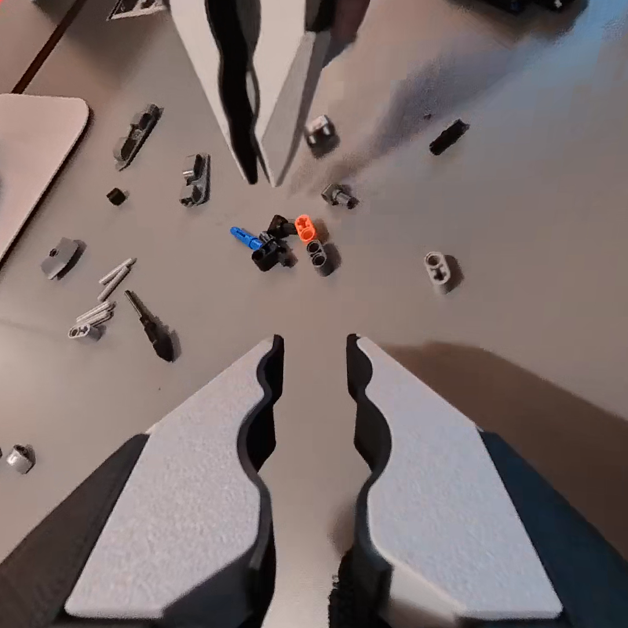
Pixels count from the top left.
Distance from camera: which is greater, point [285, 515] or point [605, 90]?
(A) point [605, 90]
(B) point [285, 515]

(A) point [605, 90]

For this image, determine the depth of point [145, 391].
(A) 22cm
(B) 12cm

(A) 22cm

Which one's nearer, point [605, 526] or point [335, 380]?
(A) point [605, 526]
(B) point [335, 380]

(A) point [605, 526]

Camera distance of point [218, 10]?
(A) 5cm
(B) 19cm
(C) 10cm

(B) 19cm

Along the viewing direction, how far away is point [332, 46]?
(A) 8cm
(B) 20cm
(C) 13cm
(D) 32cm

(B) 20cm

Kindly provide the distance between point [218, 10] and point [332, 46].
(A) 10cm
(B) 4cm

(B) 4cm

